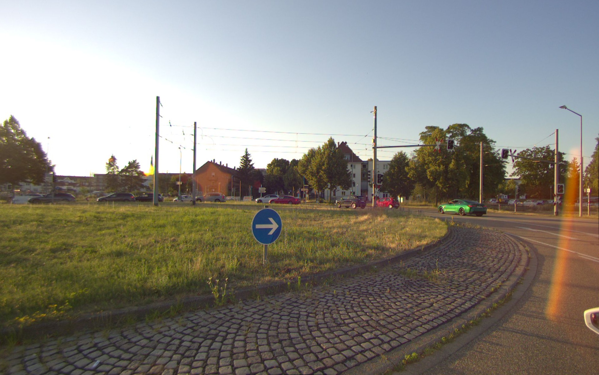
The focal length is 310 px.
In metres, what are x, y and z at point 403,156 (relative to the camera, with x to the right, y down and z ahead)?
(19.98, -6.25, 60.12)

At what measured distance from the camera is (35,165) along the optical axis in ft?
182

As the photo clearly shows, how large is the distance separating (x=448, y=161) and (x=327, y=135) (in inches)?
906

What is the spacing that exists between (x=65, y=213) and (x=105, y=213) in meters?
1.36

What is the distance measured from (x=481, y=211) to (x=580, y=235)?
13710 mm

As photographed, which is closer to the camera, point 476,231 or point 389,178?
point 476,231

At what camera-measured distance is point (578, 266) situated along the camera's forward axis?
21.3ft

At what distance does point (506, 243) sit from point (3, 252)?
11887mm

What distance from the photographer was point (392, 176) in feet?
194

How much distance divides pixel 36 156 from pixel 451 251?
7285 cm

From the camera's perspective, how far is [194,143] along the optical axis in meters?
33.3

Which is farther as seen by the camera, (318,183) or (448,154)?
(318,183)

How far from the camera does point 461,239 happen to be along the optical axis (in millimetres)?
9426

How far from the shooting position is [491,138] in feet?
194

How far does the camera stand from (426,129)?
53.0m

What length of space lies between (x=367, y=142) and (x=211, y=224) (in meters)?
25.6

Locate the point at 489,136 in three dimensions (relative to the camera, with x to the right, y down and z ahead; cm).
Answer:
(3602, -986, 5908)

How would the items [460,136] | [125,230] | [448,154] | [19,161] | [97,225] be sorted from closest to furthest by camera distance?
1. [125,230]
2. [97,225]
3. [448,154]
4. [460,136]
5. [19,161]

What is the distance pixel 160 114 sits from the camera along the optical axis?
25.2 m

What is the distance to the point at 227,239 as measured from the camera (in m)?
7.15

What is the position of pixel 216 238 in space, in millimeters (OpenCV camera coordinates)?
(-1860, 1015, 6696)

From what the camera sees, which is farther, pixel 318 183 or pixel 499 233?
pixel 318 183

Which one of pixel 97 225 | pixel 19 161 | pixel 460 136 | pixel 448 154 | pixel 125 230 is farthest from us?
pixel 19 161
